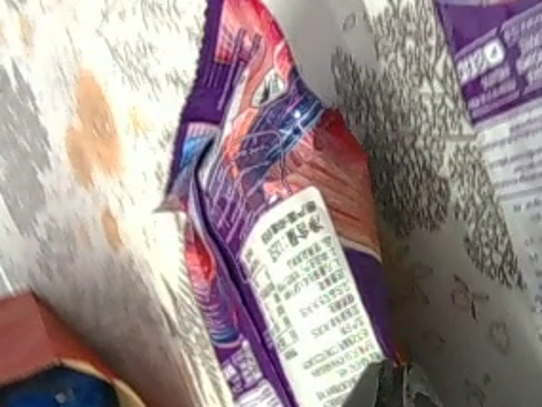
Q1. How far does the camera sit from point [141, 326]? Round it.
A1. 38 cm

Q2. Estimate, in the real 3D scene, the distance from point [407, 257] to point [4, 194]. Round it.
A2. 41 cm

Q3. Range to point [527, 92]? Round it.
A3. 12 cm

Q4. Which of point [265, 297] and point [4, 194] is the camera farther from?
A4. Point [4, 194]

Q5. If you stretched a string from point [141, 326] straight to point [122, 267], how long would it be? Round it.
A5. 3 cm

